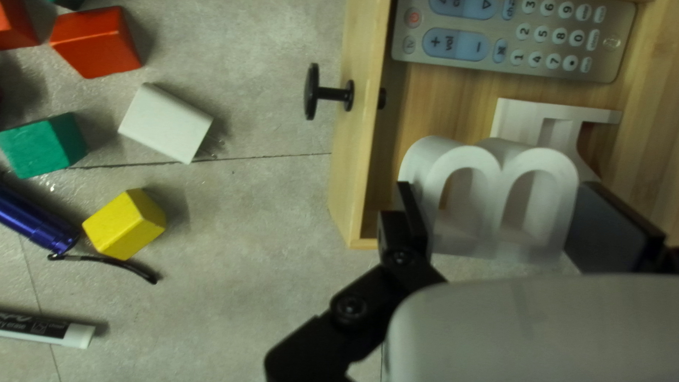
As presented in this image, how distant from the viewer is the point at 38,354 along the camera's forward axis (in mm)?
322

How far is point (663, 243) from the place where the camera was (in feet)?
0.380

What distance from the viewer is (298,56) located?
30.4 centimetres

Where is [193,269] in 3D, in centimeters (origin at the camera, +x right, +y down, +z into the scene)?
(-12.9, 6.9, 33.6)

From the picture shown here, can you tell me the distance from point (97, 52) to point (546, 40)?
28.4 cm

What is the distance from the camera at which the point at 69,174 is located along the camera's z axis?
28.6 centimetres

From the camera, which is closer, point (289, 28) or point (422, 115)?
point (422, 115)

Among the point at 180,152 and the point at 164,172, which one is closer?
the point at 180,152

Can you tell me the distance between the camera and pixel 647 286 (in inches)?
3.13

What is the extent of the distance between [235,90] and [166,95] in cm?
5.2

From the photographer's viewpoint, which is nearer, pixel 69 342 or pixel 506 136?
pixel 506 136

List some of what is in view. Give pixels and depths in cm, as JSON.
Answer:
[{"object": "white letter", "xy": [500, 190], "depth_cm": 15.1}]

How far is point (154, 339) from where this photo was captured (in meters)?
0.346

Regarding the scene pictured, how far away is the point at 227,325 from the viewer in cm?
36.2

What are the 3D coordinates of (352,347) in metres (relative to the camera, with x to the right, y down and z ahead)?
(0.003, 0.040, 0.098)

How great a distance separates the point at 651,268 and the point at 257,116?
267 millimetres

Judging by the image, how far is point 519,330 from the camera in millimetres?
70

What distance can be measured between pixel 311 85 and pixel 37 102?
0.696 feet
